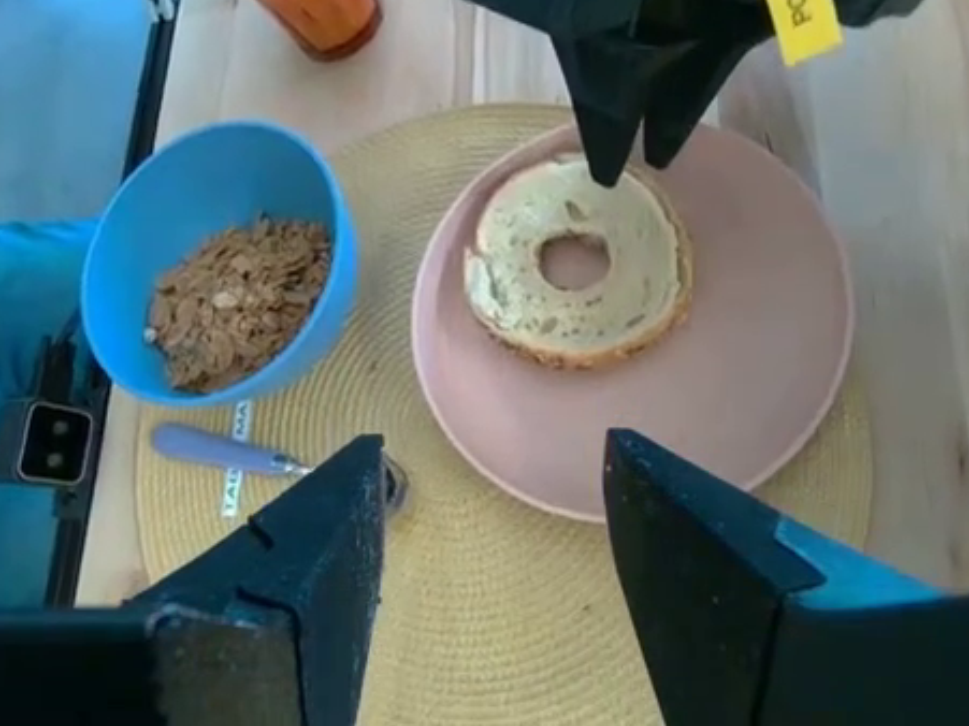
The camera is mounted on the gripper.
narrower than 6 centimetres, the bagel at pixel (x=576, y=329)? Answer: No.
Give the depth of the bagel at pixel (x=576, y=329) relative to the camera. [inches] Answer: 12.8
